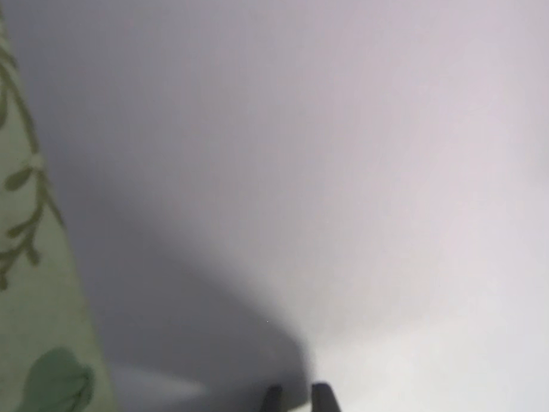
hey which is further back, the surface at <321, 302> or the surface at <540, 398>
surface at <540, 398>
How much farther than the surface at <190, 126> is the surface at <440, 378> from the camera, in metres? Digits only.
0.041
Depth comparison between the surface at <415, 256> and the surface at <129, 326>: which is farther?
surface at <415, 256>
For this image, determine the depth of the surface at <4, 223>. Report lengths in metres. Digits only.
0.073
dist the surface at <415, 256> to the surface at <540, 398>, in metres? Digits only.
0.085
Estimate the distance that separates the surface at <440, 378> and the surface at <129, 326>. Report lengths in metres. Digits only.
0.090
